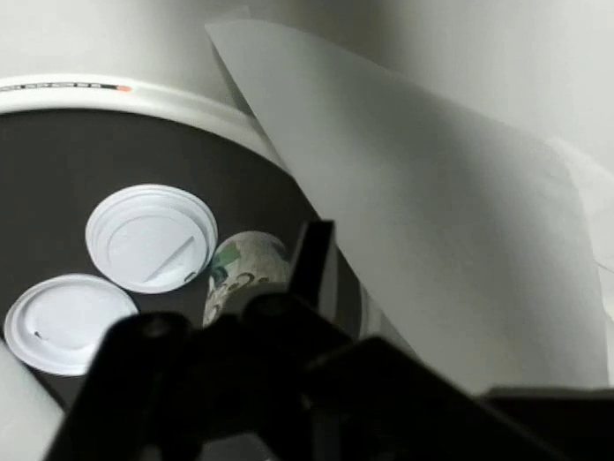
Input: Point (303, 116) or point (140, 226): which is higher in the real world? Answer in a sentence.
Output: It's point (303, 116).
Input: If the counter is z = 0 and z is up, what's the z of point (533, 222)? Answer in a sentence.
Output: It's 164mm up.
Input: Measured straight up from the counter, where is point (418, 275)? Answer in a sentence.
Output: It's 144mm up.
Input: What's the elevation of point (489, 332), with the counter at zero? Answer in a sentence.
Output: Its height is 190mm.
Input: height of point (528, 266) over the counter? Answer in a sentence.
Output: Its height is 182mm.
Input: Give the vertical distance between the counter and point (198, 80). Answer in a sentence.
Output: Its height is 0mm.
